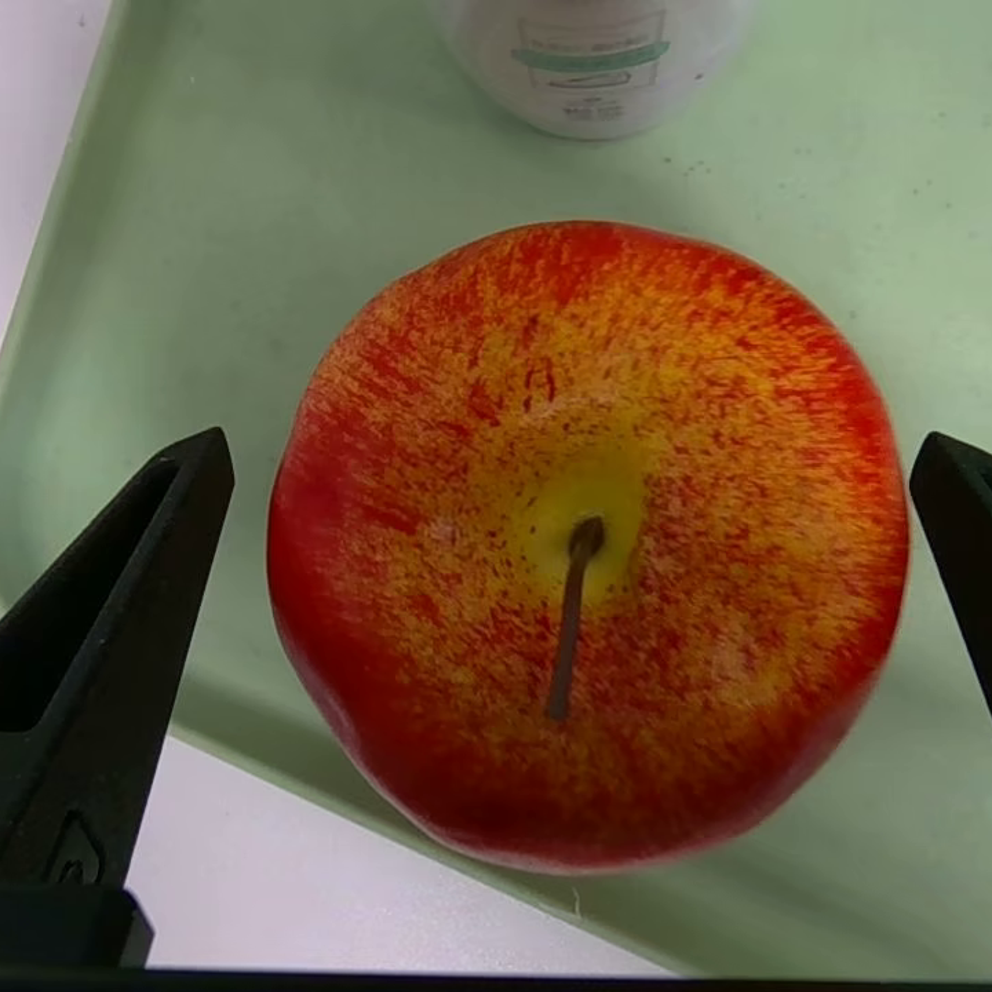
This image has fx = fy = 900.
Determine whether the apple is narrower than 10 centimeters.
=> Yes.
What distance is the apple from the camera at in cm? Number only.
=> 9
